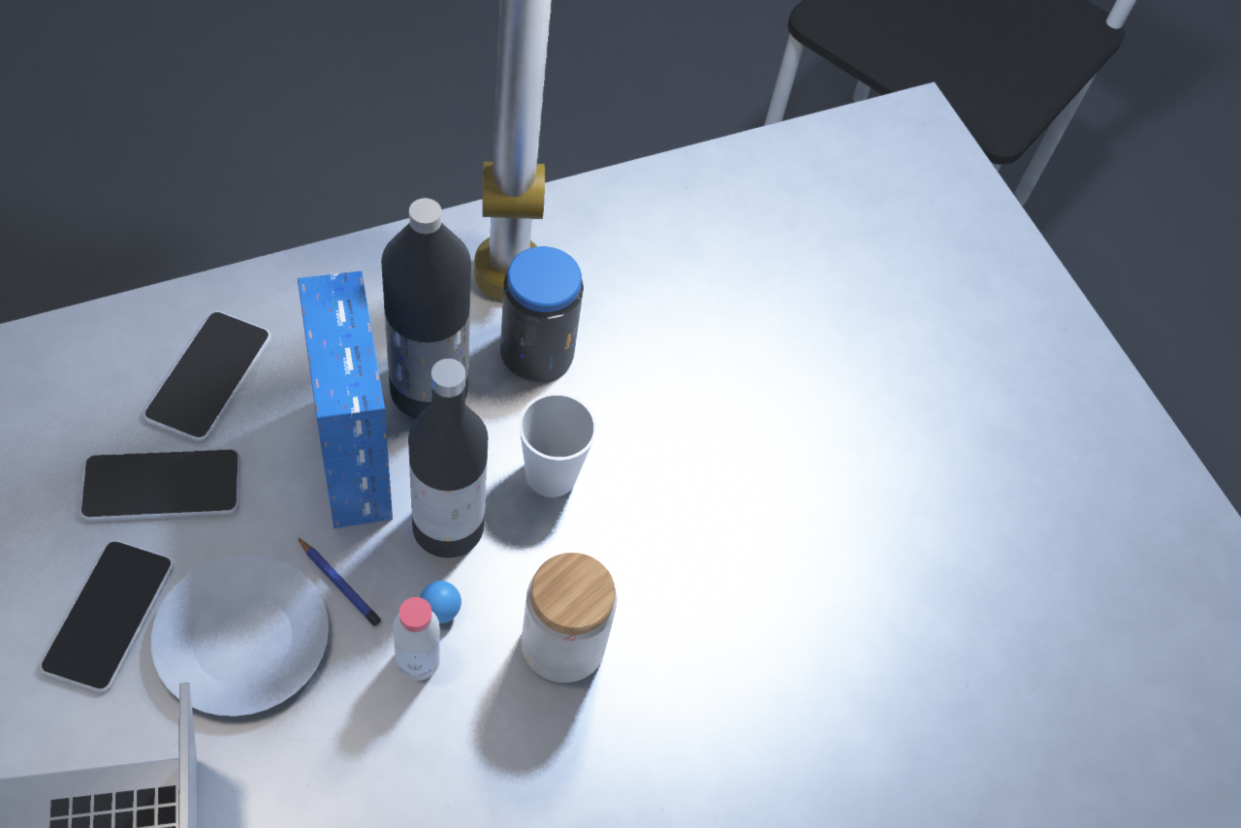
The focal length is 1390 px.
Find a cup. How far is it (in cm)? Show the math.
Location: (557, 437)
Opposite edges: (553, 393), (567, 491)
Size in pixels = sqrt((567 - 553)^2 + (491 - 393)^2) = 99 px
Actual size: about 10.9 cm
Depth = focal length * actual size / size in pixels = 1390 * 10.9 / 99 = 153.0 cm
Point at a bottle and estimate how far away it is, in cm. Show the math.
Location: (448, 467)
Opposite edges: (409, 458), (487, 458)
Size in pixels = 487 - 409 = 78 px
Actual size: about 7.3 cm
Depth = focal length * actual size / size in pixels = 1390 * 7.3 / 78 = 130.1 cm
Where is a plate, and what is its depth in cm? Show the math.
Location: (239, 634)
Opposite edges: (151, 634), (327, 634)
Size in pixels = 327 - 151 = 176 px
Actual size: about 17.0 cm
Depth = focal length * actual size / size in pixels = 1390 * 17.0 / 176 = 134.3 cm
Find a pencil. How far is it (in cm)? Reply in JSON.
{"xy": [340, 583], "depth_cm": 142.5}
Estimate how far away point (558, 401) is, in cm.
146.7
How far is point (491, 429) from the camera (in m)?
1.550
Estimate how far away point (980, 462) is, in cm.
159.6
